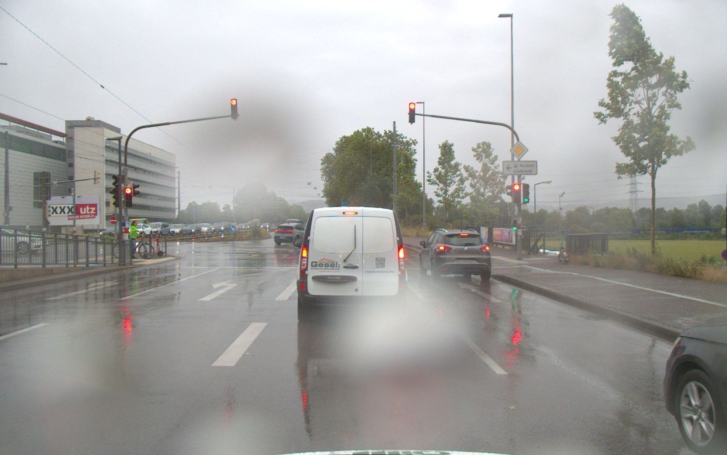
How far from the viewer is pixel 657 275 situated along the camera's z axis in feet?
52.6

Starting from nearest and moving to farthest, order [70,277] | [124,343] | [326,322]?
1. [124,343]
2. [326,322]
3. [70,277]

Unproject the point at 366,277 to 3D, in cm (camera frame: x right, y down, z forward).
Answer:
(-5, 78, 936)

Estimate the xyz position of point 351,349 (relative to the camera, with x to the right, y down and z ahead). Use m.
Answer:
(-0.28, 1.80, 9.24)

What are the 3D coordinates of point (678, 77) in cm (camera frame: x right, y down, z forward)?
(1002, -450, 1981)

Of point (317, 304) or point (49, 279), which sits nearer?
point (317, 304)

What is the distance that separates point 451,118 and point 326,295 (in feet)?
62.2

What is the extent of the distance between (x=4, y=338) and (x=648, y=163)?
20.1m

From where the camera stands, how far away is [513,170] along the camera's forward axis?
87.8ft

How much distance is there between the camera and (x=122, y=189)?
23.2m

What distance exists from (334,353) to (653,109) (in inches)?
638

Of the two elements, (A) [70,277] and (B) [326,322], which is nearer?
(B) [326,322]

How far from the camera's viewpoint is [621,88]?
2102cm

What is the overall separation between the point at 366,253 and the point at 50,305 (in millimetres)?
11814

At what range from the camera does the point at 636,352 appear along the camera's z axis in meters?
7.55

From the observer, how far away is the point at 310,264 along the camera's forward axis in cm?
933

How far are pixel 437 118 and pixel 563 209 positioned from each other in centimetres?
663

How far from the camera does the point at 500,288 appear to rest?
26.9 m

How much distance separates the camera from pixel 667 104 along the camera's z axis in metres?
20.7

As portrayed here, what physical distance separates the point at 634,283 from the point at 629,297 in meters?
2.73

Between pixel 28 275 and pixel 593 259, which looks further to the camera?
pixel 593 259

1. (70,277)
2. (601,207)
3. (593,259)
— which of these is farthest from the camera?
(601,207)

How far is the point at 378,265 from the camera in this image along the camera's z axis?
9.40 metres
